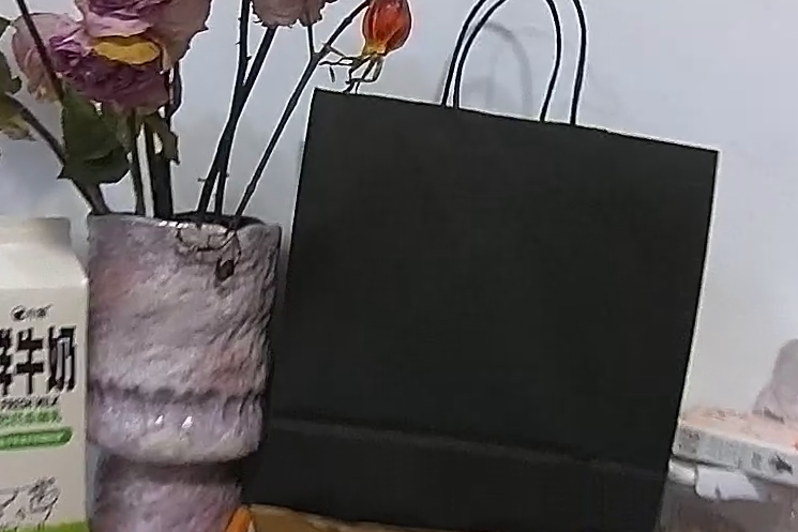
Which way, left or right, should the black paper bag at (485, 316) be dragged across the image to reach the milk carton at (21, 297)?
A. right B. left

B

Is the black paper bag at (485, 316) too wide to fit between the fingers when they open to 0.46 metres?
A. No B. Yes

A

